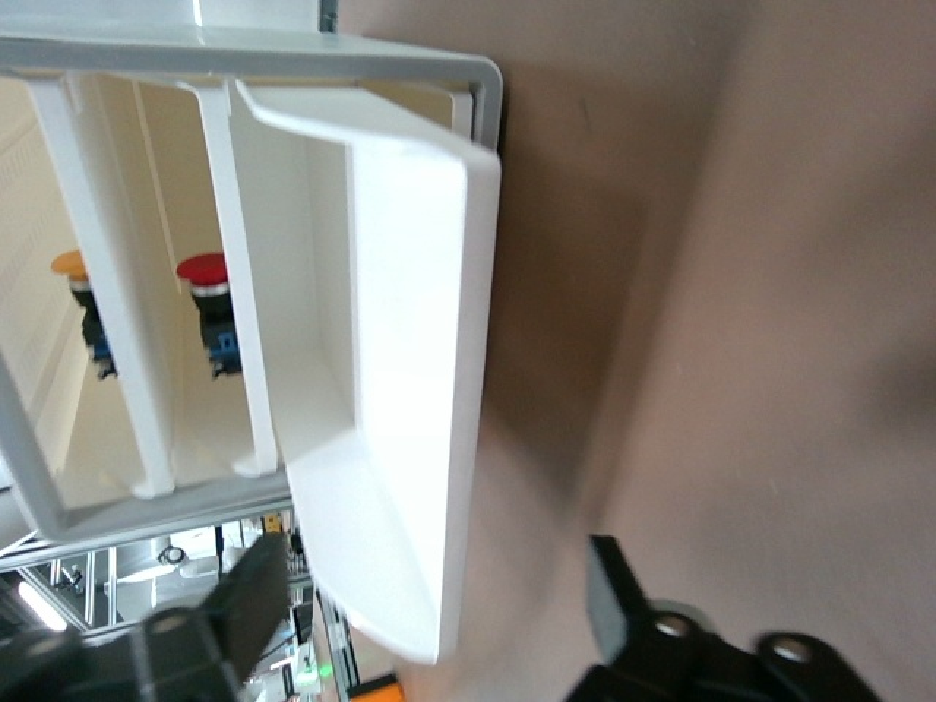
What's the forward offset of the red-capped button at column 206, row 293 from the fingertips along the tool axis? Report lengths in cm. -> Approximately 19.4 centimetres
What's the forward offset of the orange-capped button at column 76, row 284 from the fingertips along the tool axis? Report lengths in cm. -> Approximately 17.9 centimetres
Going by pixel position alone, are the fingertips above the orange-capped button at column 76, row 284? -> No
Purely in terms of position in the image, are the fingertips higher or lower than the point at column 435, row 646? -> Higher
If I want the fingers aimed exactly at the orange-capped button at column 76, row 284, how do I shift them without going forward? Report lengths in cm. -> Left 22.7 centimetres; up 9.0 centimetres
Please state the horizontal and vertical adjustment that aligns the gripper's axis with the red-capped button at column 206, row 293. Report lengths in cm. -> Left 15.5 centimetres; up 8.5 centimetres
